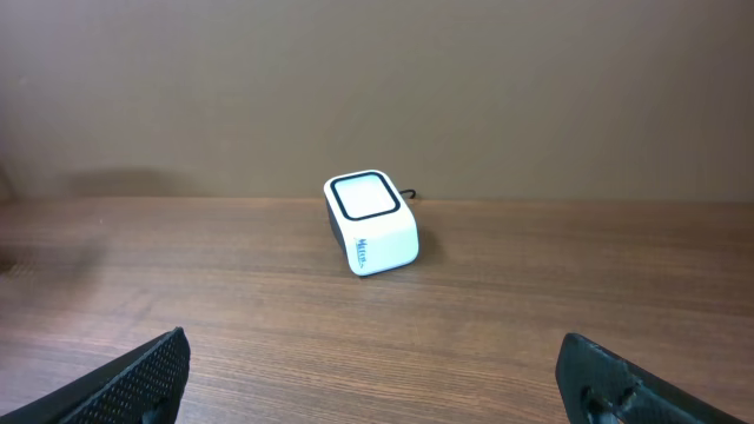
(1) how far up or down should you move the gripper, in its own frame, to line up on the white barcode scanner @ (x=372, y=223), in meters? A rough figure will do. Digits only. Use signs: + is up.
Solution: -0.13
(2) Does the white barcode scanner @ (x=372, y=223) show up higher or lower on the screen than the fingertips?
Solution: higher
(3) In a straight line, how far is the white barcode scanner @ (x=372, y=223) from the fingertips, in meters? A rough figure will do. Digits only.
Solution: 0.35
